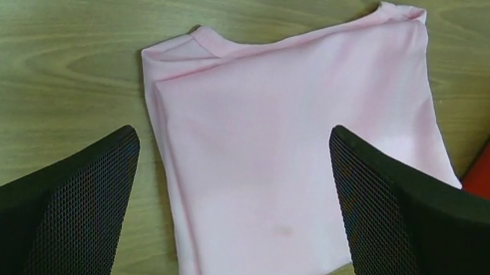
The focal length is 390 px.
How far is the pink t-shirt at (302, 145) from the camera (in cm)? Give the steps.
Physical size ≈ 19.7 cm
Endpoints: (282, 40), (328, 272)
Size in the image = √((328 - 282)² + (272 - 40)²) = 237 px
Distance = focal length × physical size / size in the image = 390 × 19.7 / 237 = 32.4 cm
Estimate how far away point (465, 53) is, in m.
0.425
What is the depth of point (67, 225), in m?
0.093
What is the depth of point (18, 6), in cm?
22.7
